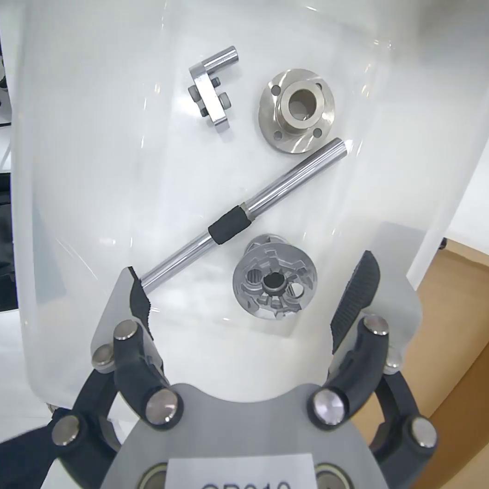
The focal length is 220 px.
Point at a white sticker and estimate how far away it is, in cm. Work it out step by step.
Pixel: (278, 471)
Edges: (166, 471), (314, 471)
Size in pixels = 314 - 166 = 148 px
Real size ≈ 3.3 cm
Depth = focal length · real size / size in pixels = 220 · 3.3 / 148 = 4.9 cm
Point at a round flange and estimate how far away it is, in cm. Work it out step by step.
Pixel: (296, 109)
Edges: (296, 69), (296, 153)
Size in pixels = 153 - 69 = 84 px
Real size ≈ 6.1 cm
Depth = focal length · real size / size in pixels = 220 · 6.1 / 84 = 16.0 cm
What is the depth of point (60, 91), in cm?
16.0
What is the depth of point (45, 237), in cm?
19.4
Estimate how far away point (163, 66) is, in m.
0.16
